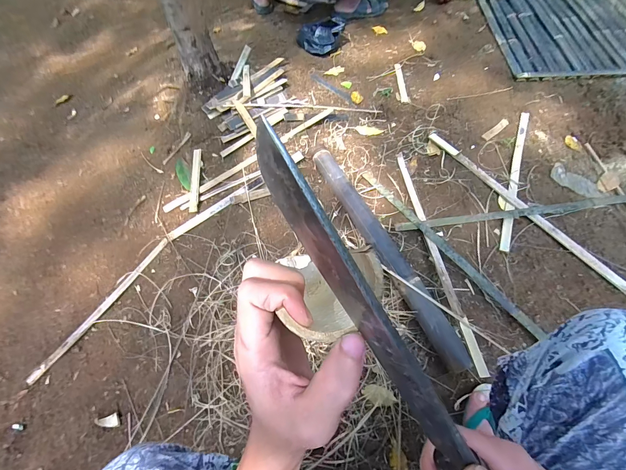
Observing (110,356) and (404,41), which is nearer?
(110,356)

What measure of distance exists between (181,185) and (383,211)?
2.171 feet

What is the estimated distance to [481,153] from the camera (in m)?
1.033

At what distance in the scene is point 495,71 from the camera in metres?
1.288

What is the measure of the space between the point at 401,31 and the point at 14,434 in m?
2.040

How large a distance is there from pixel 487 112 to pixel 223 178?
1.009 meters

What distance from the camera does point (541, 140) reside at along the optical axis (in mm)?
1064

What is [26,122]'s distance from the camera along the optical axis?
1.353 metres

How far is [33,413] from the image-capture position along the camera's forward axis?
0.741 meters

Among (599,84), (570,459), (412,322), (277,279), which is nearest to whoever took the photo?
(277,279)

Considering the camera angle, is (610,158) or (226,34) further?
(226,34)

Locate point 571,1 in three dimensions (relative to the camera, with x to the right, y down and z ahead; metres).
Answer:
(1.316, -1.191, 1.559)

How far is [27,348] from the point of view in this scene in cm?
81.6

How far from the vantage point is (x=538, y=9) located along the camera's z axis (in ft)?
5.028

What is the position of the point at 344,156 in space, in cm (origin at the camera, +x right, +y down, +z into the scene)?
(10.7, -26.6, 103.7)

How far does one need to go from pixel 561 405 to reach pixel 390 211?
0.651 metres

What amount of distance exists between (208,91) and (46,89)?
1.011 metres

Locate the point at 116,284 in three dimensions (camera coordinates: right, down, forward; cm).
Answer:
(-57.0, 14.3, 88.8)

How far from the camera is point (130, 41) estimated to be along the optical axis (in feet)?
5.530

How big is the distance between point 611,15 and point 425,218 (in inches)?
62.42

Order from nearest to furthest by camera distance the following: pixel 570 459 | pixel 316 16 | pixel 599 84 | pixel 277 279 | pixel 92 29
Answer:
pixel 277 279 < pixel 570 459 < pixel 599 84 < pixel 316 16 < pixel 92 29

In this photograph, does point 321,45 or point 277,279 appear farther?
point 321,45

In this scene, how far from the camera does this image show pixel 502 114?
1.145 metres
